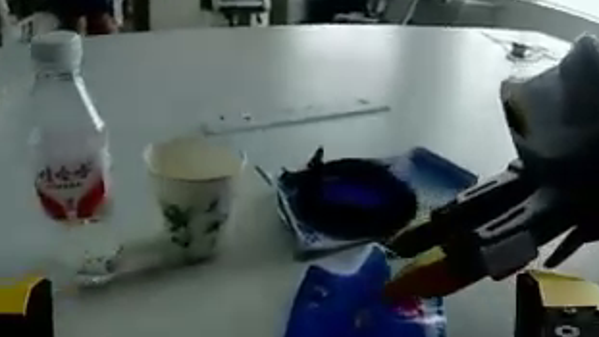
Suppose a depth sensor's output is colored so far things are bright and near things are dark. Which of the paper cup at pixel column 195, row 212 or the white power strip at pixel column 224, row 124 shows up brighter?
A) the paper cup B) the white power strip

B)

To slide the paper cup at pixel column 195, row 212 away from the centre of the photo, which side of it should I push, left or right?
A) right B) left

A)

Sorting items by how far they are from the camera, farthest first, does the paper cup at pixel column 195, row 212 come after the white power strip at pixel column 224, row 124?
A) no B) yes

B)

